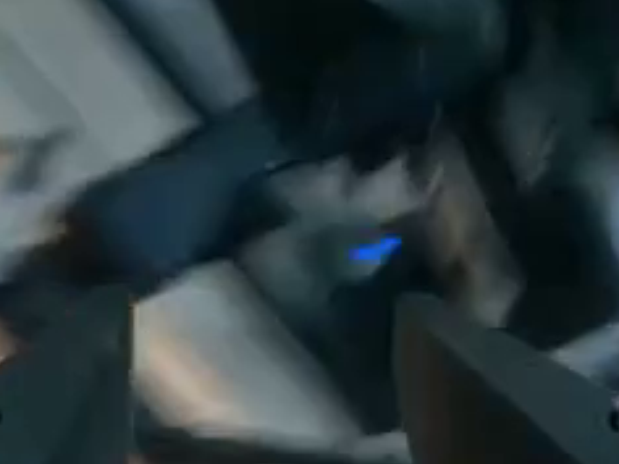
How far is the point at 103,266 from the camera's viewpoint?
562 millimetres

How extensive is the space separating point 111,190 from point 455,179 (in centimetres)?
37.9

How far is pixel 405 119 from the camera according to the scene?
7.88 inches

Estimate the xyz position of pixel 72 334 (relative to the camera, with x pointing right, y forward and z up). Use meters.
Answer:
(-0.025, 0.087, -0.011)

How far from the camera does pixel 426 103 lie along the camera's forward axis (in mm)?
198

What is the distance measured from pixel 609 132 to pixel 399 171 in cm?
5.5

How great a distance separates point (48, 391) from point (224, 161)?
50.8 cm

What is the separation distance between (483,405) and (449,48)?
0.123m

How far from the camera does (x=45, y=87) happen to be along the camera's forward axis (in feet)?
9.317

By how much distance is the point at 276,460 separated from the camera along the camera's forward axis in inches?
25.83

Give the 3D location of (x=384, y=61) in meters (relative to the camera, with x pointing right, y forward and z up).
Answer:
(0.016, 0.196, 0.039)

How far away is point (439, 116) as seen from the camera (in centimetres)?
20.3

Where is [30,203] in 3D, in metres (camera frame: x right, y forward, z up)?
(-0.232, 0.682, 0.024)

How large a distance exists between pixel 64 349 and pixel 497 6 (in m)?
0.160

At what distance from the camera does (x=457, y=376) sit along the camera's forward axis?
9.0 cm

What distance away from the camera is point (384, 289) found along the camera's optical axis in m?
0.214

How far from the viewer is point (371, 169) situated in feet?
0.702
